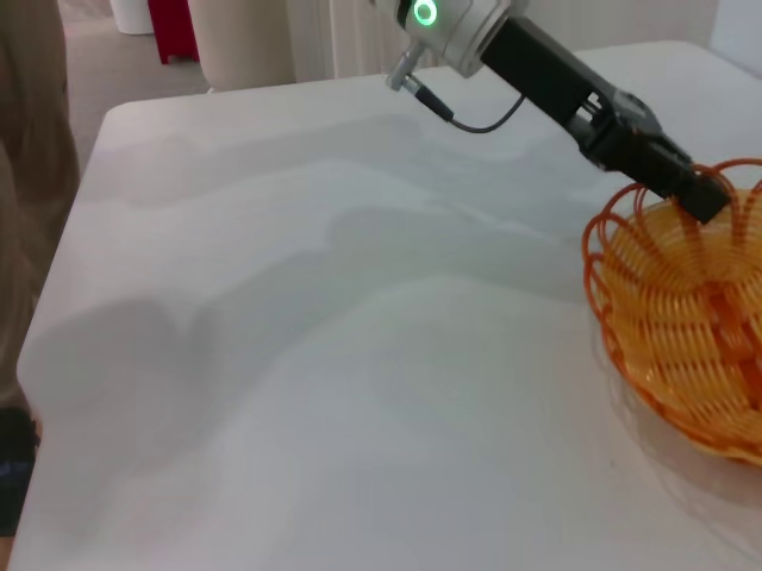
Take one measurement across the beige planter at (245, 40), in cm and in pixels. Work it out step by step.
True size ≈ 27.4 cm
Edge pixels: (199, 46), (289, 35)
Size in the image = √((289 − 199)² + (46 − 35)²) = 91 px
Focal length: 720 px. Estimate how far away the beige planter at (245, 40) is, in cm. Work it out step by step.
Distance = focal length × true size / size in the image = 720 × 27.4 / 91 = 216.8 cm
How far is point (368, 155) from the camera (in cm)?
56.7
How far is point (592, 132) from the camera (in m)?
0.365
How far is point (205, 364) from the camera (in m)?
0.372
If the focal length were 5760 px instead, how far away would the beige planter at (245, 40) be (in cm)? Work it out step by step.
Distance = focal length × true size / size in the image = 5760 × 27.4 / 91 = 1734.3 cm
